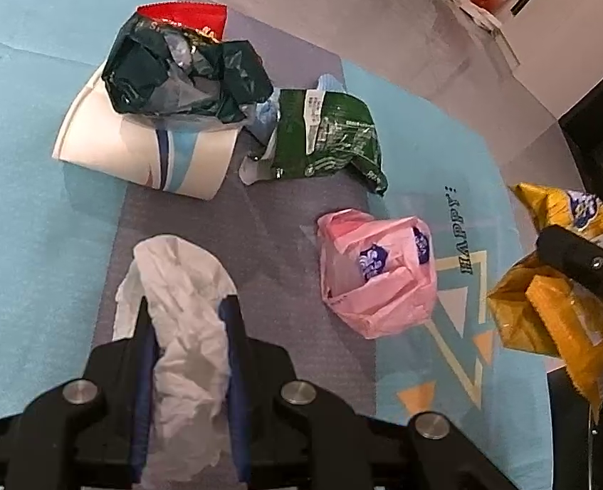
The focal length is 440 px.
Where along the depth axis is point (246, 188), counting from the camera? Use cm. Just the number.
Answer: 26.6
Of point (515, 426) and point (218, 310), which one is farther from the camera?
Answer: point (515, 426)
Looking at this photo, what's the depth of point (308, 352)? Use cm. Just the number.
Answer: 24.3
